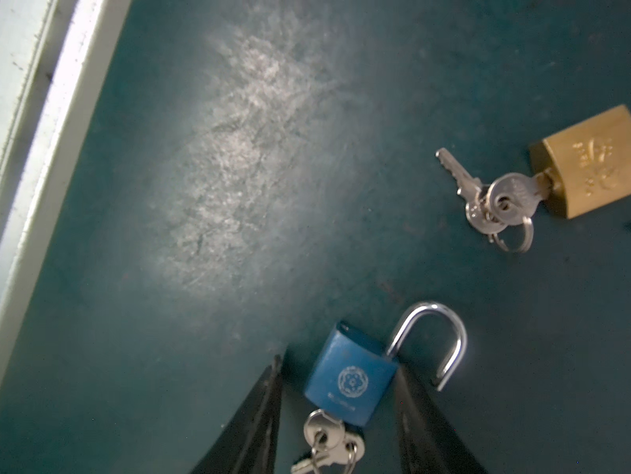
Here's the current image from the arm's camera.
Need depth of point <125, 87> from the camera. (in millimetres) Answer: 103 millimetres
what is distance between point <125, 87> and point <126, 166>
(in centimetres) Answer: 2.7 centimetres
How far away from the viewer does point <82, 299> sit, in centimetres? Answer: 11.3 centimetres
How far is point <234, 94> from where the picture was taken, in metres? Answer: 0.097 metres
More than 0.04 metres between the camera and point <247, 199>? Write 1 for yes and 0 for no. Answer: 1
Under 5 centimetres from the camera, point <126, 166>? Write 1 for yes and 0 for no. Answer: 0
